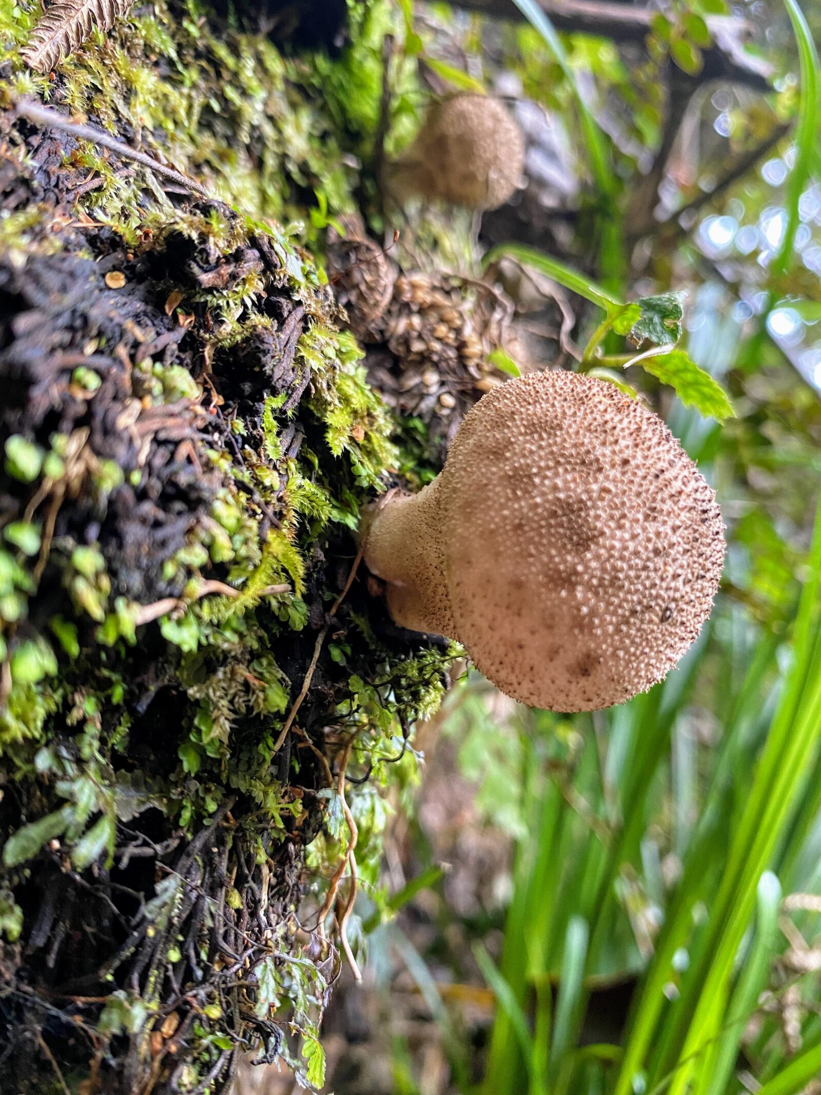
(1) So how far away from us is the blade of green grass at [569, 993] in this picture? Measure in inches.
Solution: Roughly 6.5 inches
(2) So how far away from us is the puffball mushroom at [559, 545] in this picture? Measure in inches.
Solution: Roughly 4.0 inches
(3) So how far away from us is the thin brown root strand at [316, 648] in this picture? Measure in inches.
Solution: Roughly 4.6 inches
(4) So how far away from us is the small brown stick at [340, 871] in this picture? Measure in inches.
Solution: Roughly 4.7 inches
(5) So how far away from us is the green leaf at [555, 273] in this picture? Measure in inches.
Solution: Roughly 5.6 inches
